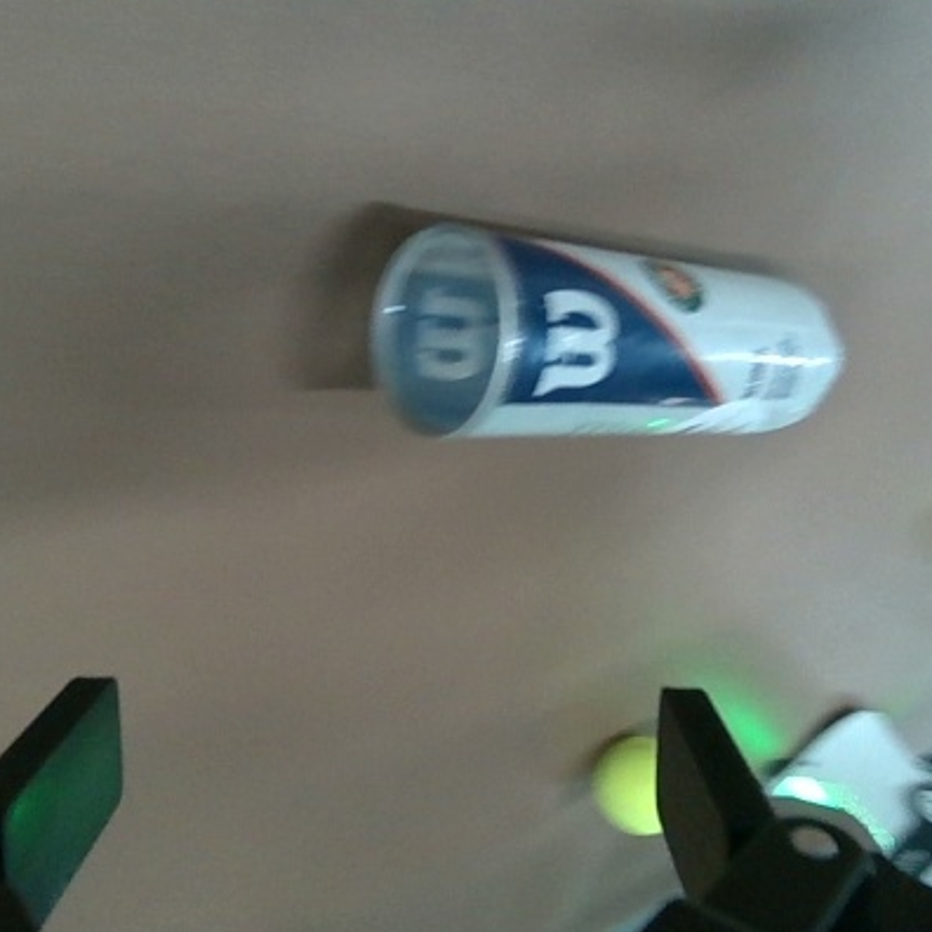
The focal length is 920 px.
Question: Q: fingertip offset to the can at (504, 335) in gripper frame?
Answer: 2.9 centimetres to the right, 6.8 centimetres up, 14.6 centimetres forward

